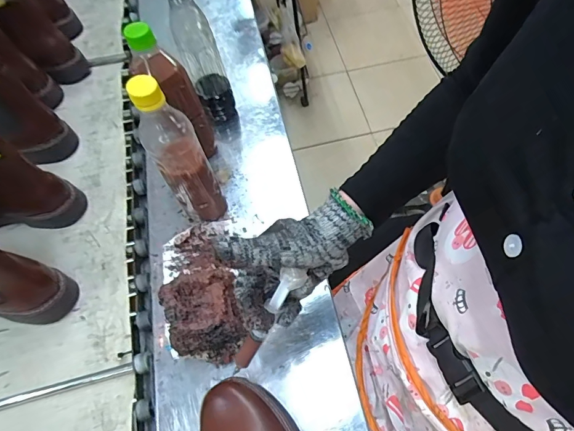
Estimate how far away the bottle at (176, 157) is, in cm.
47.3
